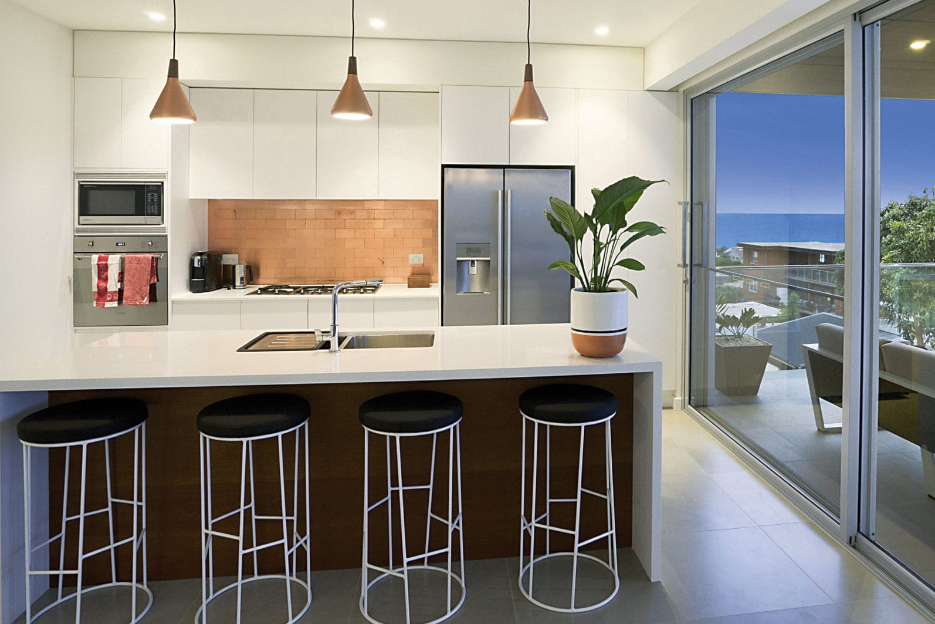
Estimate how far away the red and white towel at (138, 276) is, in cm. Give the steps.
Endpoints: (140, 254), (140, 305)
Real span ≈ 33.4 cm
Span in pixels = 305 − 254 = 51 px
Focal length ≈ 700 px
Depth = focal length × real span ÷ span in pixels = 700 × 33.4 ÷ 51 = 458.4 cm
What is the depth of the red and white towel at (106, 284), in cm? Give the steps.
Endpoints: (106, 254), (106, 307)
Real span ≈ 34.8 cm
Span in pixels = 307 − 254 = 53 px
Depth = focal length × real span ÷ span in pixels = 700 × 34.8 ÷ 53 = 459.6 cm
